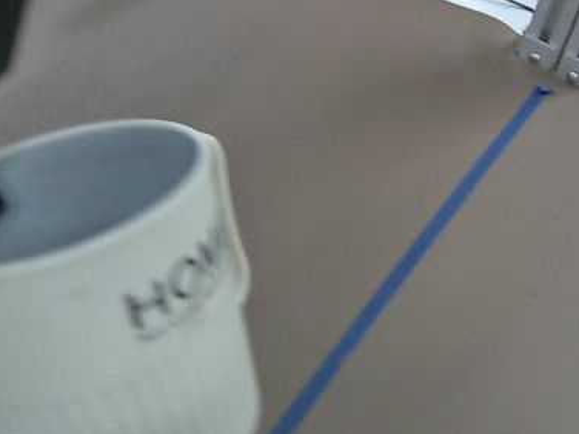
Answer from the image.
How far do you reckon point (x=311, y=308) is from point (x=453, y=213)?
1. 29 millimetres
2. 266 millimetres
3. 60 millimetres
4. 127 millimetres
4. 127 millimetres
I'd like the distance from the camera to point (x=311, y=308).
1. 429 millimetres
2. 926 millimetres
1. 429 millimetres
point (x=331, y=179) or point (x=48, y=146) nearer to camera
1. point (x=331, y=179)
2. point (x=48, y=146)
2. point (x=48, y=146)
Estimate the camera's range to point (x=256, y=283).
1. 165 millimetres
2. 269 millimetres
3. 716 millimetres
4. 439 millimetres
4. 439 millimetres
